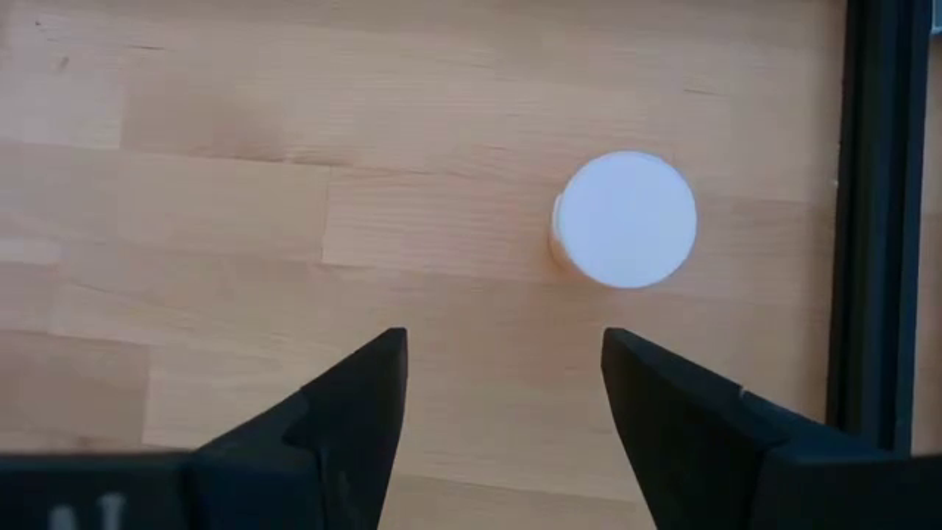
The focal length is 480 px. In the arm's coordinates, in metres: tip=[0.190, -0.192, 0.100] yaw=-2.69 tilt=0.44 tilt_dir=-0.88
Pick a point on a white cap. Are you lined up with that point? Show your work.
White cap: pixel (626, 206)
Where the gripper would land: (517, 321)
Error right in the picture ≈ 0.036 m
Error up in the picture ≈ 0.039 m
Picture right, in the arm's axes = (cos(yaw), sin(yaw)) = (cos(-2.69), sin(-2.69)) = (-0.900, -0.436)
Picture up, in the arm's axes = (-sin(yaw), cos(yaw)) = (0.436, -0.900)
Move = error right × picture right + error up × picture up = 0.036 × (-0.900, -0.436) + 0.039 × (0.436, -0.900) = (-0.015, -0.051) m
New position = tip + move = (0.190, -0.192) + (-0.015, -0.051) = (0.175, -0.243) m
Length of the move = √((-0.015)² + (-0.051)²) = 0.053 m
Lined up (within 0.02 m)? 0.053 ≥ 0.02, so no
